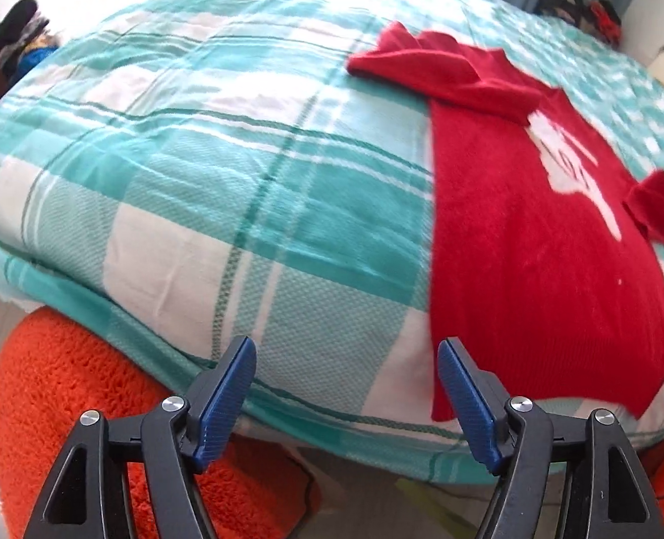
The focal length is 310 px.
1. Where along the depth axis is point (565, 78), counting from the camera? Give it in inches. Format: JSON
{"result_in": 19.1}
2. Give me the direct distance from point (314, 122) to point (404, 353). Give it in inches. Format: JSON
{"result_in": 6.3}
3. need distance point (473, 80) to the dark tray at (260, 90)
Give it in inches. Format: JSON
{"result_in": null}
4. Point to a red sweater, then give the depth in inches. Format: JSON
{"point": [541, 249], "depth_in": 6.9}
